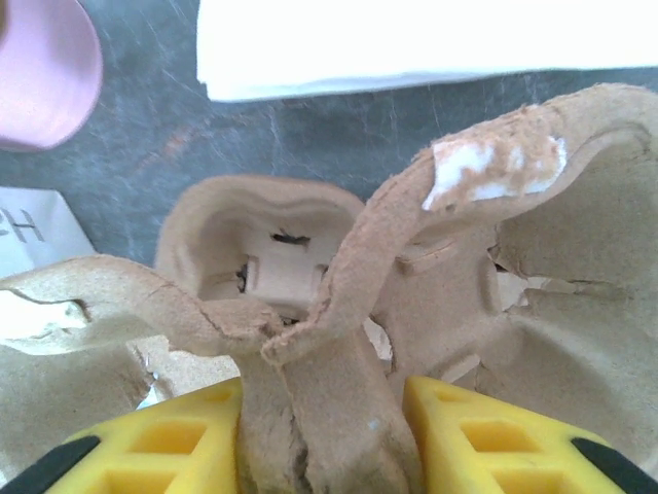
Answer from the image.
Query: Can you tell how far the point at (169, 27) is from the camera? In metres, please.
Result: Approximately 0.237 metres
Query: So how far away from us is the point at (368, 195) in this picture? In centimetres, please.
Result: Approximately 23.4 centimetres
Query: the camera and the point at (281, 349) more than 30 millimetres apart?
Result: Yes
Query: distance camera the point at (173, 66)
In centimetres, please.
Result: Approximately 23.9 centimetres
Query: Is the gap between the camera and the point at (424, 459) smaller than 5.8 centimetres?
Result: No
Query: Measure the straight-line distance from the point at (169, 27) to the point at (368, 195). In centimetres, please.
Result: Approximately 15.5 centimetres
